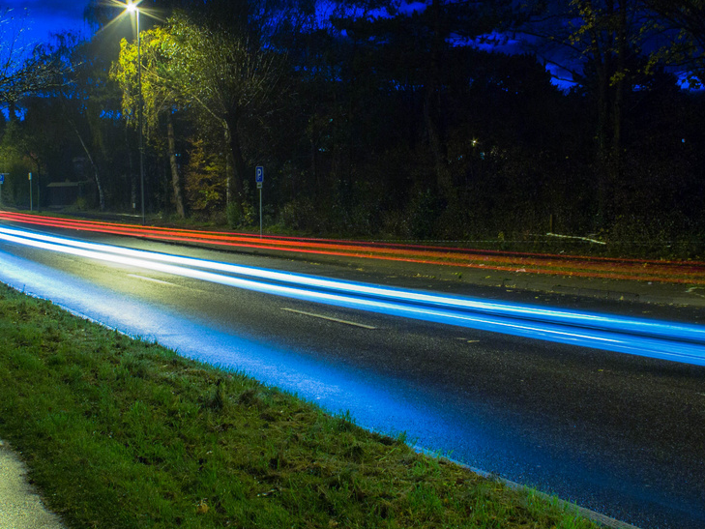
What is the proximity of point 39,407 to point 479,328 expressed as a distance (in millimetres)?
7549

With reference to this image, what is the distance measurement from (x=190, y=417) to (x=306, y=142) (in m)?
38.7

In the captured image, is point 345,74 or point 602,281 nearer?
point 602,281

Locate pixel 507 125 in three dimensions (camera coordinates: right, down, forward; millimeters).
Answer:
(5745, -5310, 35125)

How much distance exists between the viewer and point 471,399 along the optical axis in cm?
932

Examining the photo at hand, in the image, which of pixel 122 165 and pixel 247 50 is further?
pixel 122 165

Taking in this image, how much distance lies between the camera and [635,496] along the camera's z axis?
21.2 feet

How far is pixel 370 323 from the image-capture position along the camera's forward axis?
1447 cm

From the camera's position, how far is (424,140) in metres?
36.9

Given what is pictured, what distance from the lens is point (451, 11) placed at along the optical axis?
35.3 m

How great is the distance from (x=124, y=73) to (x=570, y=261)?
28.0 metres

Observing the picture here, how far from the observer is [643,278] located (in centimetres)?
2019

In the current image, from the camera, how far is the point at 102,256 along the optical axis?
30.3 meters

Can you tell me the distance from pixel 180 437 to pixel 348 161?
3449 centimetres

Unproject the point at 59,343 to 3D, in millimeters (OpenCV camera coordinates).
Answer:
(-3840, 1047, 11409)

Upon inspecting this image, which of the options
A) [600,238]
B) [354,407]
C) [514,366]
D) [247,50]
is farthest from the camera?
[247,50]

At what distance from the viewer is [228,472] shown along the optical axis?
6224mm

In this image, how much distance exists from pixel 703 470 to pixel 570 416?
67.3 inches

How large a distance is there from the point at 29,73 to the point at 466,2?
18364 millimetres

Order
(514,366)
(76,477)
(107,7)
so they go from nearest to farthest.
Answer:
(76,477) → (514,366) → (107,7)

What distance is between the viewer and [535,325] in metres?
14.2

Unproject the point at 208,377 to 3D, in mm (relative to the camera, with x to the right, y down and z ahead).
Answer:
(-1541, 1204, 9485)
